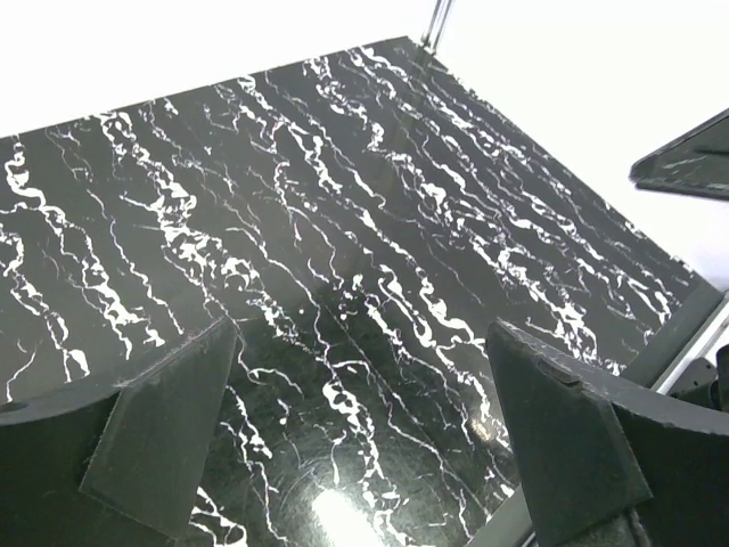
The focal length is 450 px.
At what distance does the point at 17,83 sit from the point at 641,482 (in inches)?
27.67

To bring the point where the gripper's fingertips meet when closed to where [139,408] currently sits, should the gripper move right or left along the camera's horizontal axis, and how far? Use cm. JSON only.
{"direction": "left", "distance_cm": 4.3}

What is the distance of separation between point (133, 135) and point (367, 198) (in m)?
0.33

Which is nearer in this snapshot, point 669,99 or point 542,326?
point 542,326

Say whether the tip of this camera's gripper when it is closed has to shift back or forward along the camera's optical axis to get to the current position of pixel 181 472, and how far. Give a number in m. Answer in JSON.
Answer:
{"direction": "back", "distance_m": 0.040}

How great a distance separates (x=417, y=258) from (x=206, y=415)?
18.88 inches

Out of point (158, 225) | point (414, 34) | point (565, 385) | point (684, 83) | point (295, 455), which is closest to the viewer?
point (565, 385)

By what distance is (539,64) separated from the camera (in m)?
0.79

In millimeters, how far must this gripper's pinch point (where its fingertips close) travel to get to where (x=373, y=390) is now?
343

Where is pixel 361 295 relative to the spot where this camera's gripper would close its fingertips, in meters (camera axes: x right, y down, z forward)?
(-0.004, 0.003, 0.389)

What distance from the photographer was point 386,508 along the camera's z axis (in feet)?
1.36

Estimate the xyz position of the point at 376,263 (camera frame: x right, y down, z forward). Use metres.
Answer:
(0.013, -0.018, 0.569)

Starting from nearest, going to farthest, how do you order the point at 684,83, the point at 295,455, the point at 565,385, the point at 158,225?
the point at 565,385 → the point at 295,455 → the point at 158,225 → the point at 684,83

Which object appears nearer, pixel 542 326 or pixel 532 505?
pixel 532 505

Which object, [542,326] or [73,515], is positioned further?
[542,326]

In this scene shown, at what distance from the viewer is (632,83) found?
0.69 meters

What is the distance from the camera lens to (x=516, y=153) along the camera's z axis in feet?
2.48

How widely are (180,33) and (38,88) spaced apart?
19.2cm

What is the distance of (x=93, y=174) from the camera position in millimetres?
556

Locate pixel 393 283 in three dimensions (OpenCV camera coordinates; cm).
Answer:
(3.4, 0.7, 55.7)

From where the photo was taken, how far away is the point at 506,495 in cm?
44.5

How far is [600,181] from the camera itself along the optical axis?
2.481ft

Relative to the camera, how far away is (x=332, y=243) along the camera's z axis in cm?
57.2

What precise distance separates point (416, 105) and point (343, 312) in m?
0.44

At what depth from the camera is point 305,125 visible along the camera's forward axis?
0.69 metres

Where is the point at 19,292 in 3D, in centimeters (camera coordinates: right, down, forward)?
(-36.1, 1.5, 45.7)

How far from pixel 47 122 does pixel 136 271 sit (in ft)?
0.89
